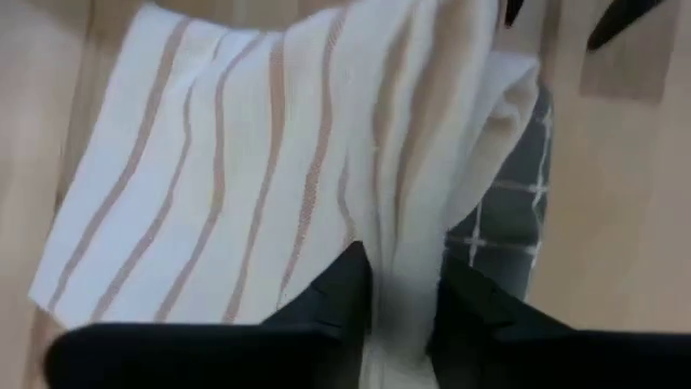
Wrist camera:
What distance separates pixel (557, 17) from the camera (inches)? The camera is 8.2 in from pixel (557, 17).
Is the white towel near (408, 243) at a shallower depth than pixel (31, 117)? yes
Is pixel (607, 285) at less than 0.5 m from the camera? yes
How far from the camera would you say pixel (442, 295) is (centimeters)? Maybe 7.6 cm.
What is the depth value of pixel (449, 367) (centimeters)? The camera is 7.2 cm from pixel (449, 367).
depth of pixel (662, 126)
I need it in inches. The camera is 7.7 in from pixel (662, 126).
